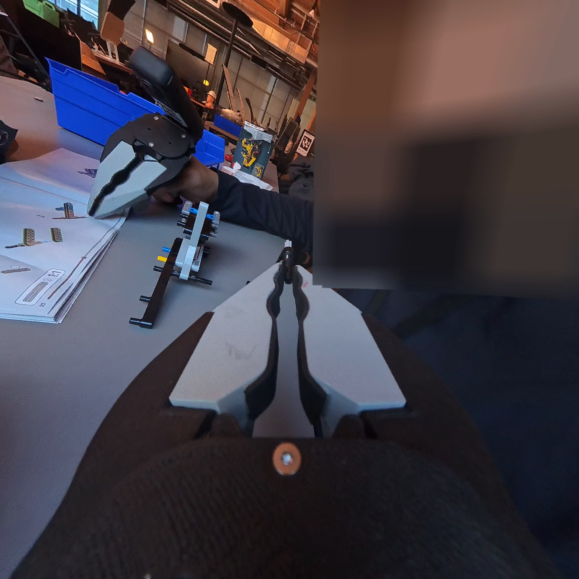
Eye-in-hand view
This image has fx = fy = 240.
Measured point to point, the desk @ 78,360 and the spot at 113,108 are 53 cm apart.
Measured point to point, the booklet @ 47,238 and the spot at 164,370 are 25 cm apart.
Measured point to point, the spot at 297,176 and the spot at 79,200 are 119 cm apart.
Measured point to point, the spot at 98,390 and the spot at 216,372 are 13 cm apart.
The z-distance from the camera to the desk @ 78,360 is 16 cm.
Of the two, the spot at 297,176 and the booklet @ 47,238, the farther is the spot at 297,176.
